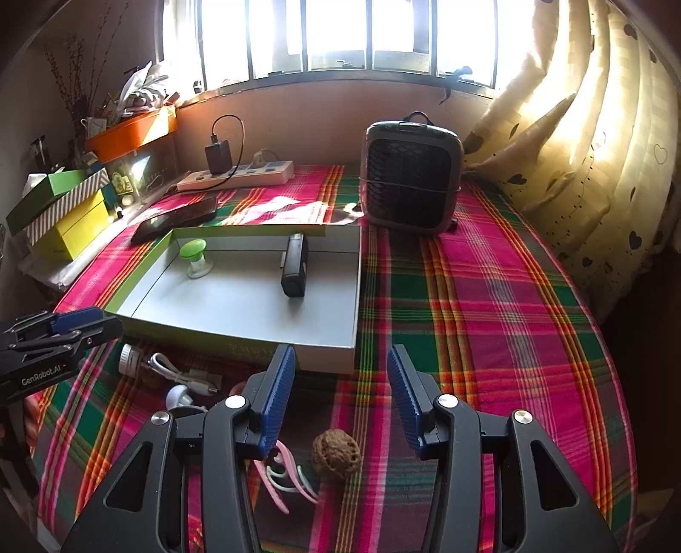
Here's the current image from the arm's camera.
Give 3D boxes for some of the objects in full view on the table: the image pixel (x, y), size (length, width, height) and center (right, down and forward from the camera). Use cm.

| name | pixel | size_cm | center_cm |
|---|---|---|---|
| white charging cable | [158, 362] | [5.8, 1.4, 2.7] | [-11.4, 7.4, 15.7] |

